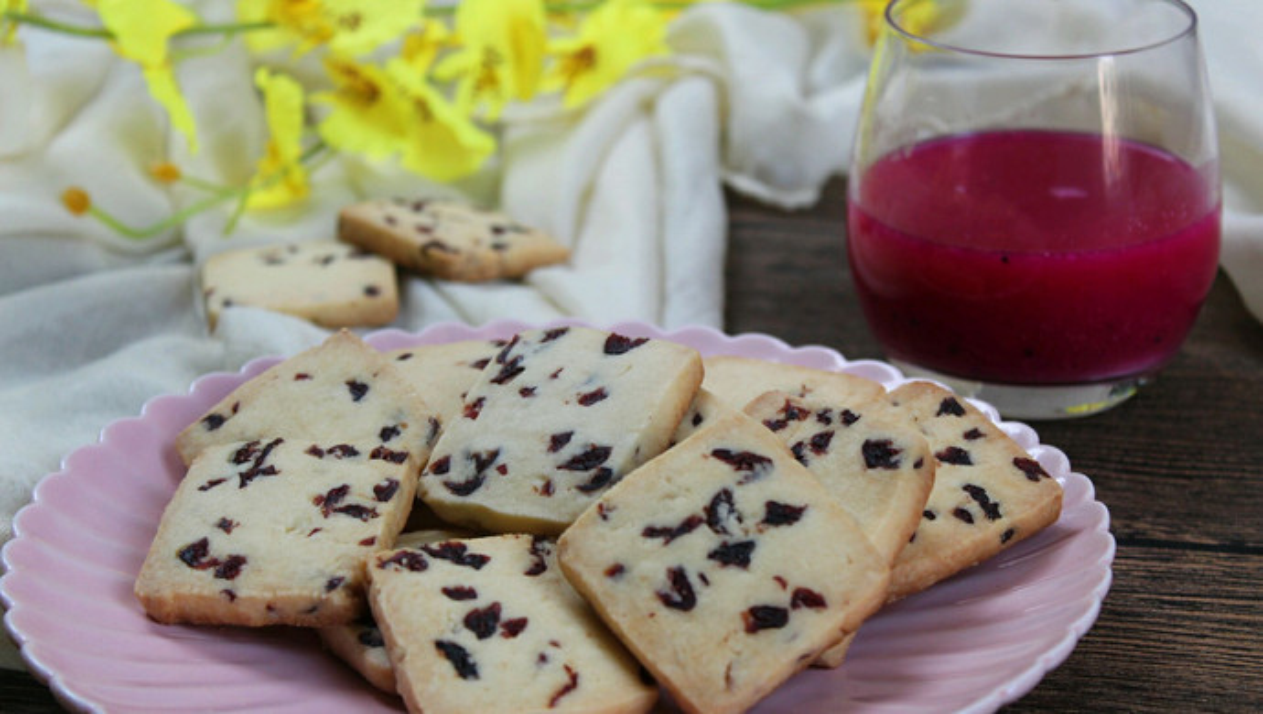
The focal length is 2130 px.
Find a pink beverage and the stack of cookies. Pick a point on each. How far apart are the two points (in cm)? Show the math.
Pink beverage: pixel (1035, 255), depth ≈ 47.9 cm
Stack of cookies: pixel (374, 260), depth ≈ 58.0 cm
Difference across the image ≈ 16.0 cm
Depth difference = 58.0 - 47.9 = 10.1 cm
Straight-line distance = sqrt(difference across the image^2 + depth difference^2) = sqrt(16.0^2 + 10.1^2) = 18.9 cm
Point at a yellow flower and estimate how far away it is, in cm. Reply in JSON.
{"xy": [280, 145], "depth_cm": 60.1}
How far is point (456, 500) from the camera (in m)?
0.417
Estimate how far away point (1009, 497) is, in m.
0.420
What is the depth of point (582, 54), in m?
0.643
